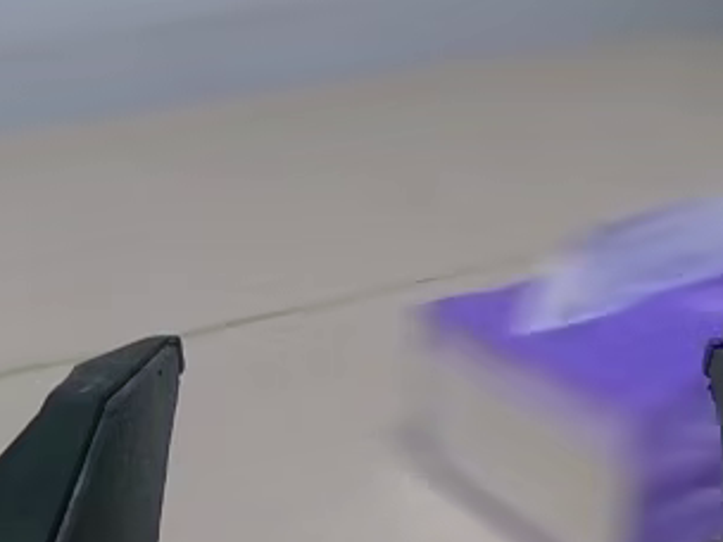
The distance between the lens and the surface at (127, 70) is 114.7 cm.
Comparing the surface at (288, 350) and the surface at (117, 1), the more distant object is the surface at (117, 1).
Measured from the camera, the surface at (365, 198) is 67.7 cm away.
The scene depth at the surface at (13, 272) is 58.5 cm.
Ranking the surface at (196, 281) and the surface at (103, 62) by depth, the farther comes out as the surface at (103, 62).
Straight-line distance, the surface at (196, 281) to the surface at (288, 350): 11.9 cm.
